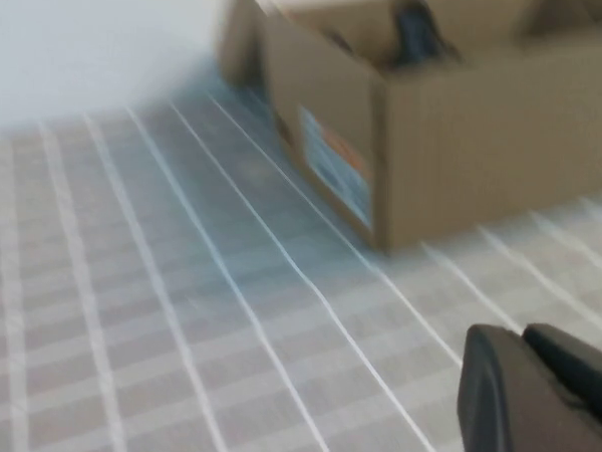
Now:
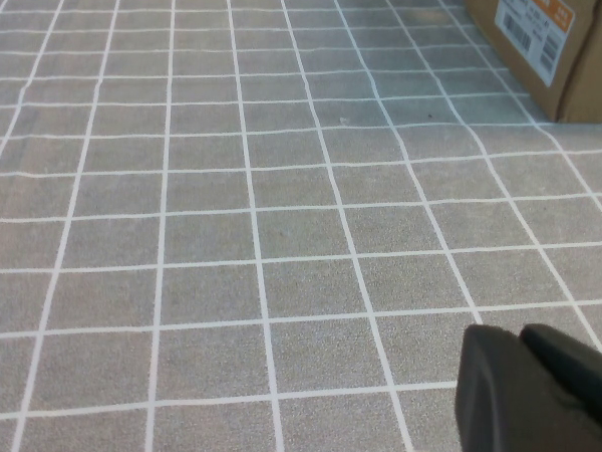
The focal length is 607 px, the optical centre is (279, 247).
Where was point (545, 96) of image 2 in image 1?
[371, 239]
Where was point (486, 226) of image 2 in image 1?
[340, 384]
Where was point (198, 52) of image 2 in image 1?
[39, 257]
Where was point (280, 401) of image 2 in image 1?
out of view
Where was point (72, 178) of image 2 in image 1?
out of view
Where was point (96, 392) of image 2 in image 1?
out of view
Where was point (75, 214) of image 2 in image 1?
out of view
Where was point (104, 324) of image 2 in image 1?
out of view
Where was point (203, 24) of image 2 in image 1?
[41, 225]
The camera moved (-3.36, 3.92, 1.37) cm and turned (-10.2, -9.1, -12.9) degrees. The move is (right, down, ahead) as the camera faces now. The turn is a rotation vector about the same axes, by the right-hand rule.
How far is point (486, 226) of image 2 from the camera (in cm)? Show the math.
In image 1: (340, 384)
Lens distortion: small
Without the rotation = (340, 384) rotated by (10.2, 9.1, 12.9) degrees = (416, 297)
Disparity in y = 297 − 226 = 71 px
Pixels from centre = 297 − 247 = 50 px
Depth = (focal length × move down − pixels from centre × move ahead) ÷ disparity = (607 × 3.92 − 50 × 1.37) ÷ 71 = (2379.44 − 68.5) ÷ 71 = 2310.94 ÷ 71 = 32.5 cm
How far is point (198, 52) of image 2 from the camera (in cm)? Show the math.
In image 1: (39, 257)
Lens distortion: small
Without the rotation = (39, 257) rotated by (10.2, 9.1, 12.9) degrees = (156, 109)
Disparity in y = 109 − 52 = 57 px
Pixels from centre = 109 − 247 = -138 px
Depth = (focal length × move down − pixels from centre × move ahead) ÷ disparity = (607 × 3.92 − (-138) × 1.37) ÷ 57 = (2379.44 − (-189.06)) ÷ 57 = 2568.5 ÷ 57 = 45.1 cm
